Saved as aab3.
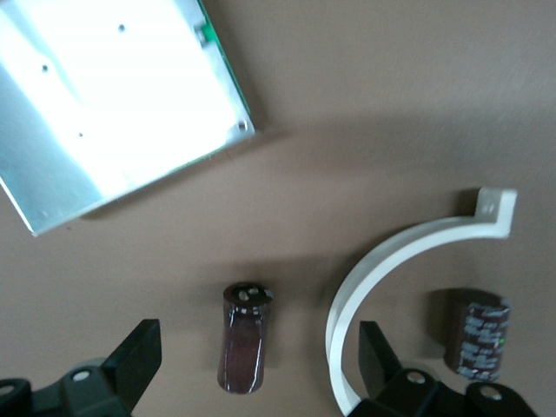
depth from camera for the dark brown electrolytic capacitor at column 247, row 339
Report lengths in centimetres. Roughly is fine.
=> From the look of it, the dark brown electrolytic capacitor at column 247, row 339 is 20 centimetres from the camera.
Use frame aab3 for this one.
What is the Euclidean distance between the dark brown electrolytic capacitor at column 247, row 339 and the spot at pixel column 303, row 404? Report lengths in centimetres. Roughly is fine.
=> The real-world distance between the dark brown electrolytic capacitor at column 247, row 339 and the spot at pixel column 303, row 404 is approximately 8 centimetres.
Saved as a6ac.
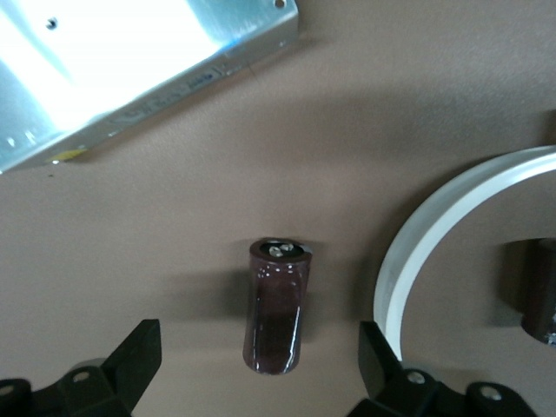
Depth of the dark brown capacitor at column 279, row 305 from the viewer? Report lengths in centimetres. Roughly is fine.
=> The dark brown capacitor at column 279, row 305 has a depth from the camera of 15 centimetres.
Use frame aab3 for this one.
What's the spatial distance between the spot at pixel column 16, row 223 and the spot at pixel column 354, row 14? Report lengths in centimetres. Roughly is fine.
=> The segment joining the spot at pixel column 16, row 223 and the spot at pixel column 354, row 14 has a length of 24 centimetres.
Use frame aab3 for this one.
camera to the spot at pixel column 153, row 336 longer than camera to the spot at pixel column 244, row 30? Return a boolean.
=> False
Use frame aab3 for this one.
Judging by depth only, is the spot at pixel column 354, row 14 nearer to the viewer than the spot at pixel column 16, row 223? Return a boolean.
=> True
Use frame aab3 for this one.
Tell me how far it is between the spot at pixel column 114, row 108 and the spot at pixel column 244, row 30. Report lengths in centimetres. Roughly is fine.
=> A string stretched from the spot at pixel column 114, row 108 to the spot at pixel column 244, row 30 would measure 8 centimetres.
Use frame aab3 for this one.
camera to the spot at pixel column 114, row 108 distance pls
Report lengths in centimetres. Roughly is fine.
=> The spot at pixel column 114, row 108 is at a depth of 16 centimetres.
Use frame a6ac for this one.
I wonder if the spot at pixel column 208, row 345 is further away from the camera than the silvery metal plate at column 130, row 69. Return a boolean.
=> True
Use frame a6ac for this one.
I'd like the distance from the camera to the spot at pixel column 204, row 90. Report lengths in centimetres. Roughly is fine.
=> Along the camera's viewing axis, the spot at pixel column 204, row 90 is 16 centimetres out.
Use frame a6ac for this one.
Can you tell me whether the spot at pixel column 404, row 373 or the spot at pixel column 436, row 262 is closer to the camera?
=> Of the spot at pixel column 404, row 373 and the spot at pixel column 436, row 262, the shallower in depth is the spot at pixel column 404, row 373.
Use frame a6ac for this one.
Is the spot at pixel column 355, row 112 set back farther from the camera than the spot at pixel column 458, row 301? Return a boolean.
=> False
